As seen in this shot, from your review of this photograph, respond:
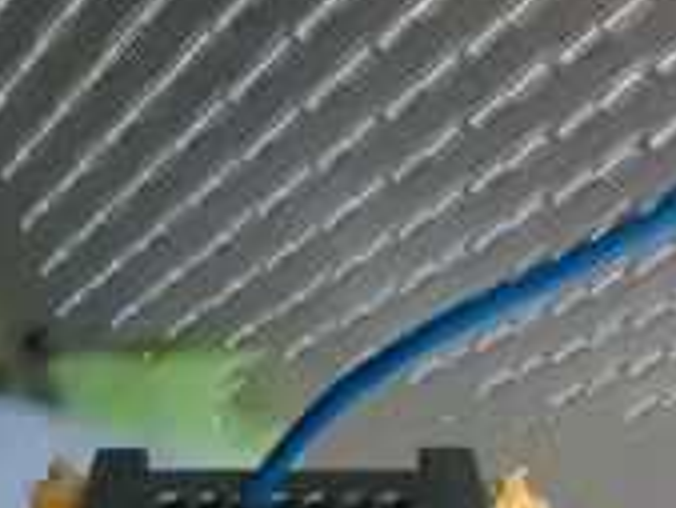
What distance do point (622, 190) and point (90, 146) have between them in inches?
5.66

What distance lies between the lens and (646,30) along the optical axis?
10.17 inches

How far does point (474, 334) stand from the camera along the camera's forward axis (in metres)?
0.34

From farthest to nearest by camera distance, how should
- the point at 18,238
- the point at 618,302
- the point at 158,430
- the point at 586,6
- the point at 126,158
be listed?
1. the point at 158,430
2. the point at 18,238
3. the point at 126,158
4. the point at 618,302
5. the point at 586,6

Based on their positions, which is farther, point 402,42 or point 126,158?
point 126,158

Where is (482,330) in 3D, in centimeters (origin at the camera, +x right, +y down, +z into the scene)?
(4.0, 2.1, 33.8)

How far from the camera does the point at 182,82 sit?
0.31 m

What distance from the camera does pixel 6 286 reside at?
1.300ft

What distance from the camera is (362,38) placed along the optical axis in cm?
28.1

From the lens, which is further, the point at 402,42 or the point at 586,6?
the point at 402,42

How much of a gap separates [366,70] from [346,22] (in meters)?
0.01

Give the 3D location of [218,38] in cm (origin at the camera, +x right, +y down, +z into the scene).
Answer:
(-2.9, -5.2, 29.4)

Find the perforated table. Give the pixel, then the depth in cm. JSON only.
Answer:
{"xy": [370, 82], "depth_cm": 29.0}

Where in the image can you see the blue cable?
(654, 226)

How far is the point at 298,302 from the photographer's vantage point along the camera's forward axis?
35.2cm

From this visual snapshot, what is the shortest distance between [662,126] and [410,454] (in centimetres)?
15.6

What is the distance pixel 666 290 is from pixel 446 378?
0.08m

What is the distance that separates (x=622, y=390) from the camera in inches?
13.23

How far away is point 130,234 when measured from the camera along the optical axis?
35.6cm
